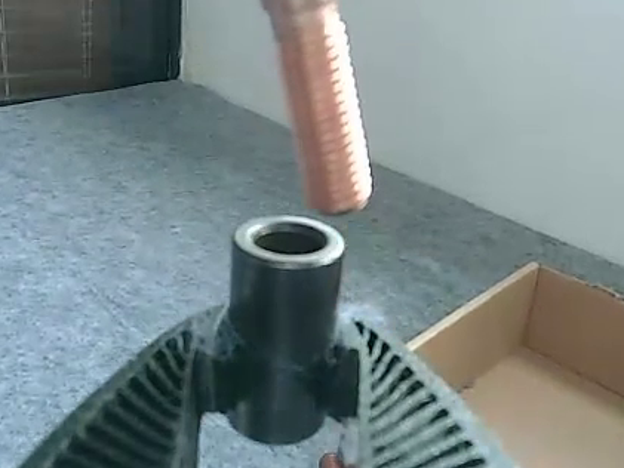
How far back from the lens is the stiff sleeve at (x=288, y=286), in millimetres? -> The camera is 103 mm from the stiff sleeve at (x=288, y=286).
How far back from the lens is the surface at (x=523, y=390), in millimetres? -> The camera is 334 mm from the surface at (x=523, y=390).
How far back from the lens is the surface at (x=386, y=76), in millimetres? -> The camera is 557 mm from the surface at (x=386, y=76).
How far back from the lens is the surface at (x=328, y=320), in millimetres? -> The camera is 109 mm from the surface at (x=328, y=320).
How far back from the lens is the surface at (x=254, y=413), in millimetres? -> The camera is 114 mm from the surface at (x=254, y=413).
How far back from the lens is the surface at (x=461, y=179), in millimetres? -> The camera is 536 mm from the surface at (x=461, y=179).
